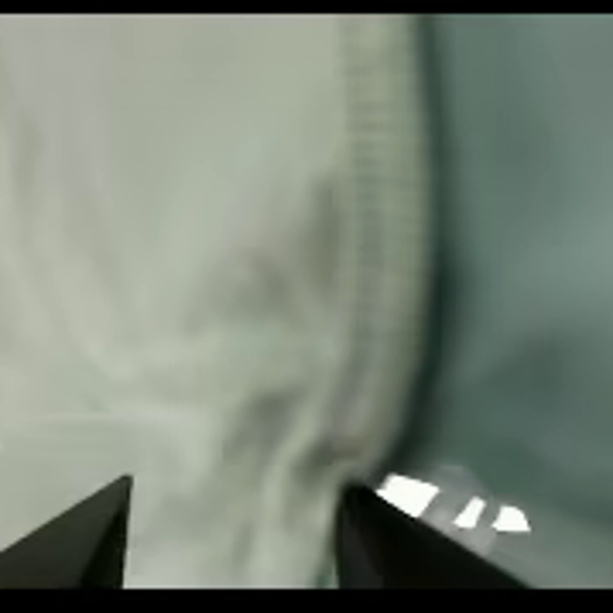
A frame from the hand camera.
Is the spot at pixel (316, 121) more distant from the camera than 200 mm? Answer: no
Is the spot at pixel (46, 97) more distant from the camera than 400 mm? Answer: no
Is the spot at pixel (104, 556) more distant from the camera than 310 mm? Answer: no
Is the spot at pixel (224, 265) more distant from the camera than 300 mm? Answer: no
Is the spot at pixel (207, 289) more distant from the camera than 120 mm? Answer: yes
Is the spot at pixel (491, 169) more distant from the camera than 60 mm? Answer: yes
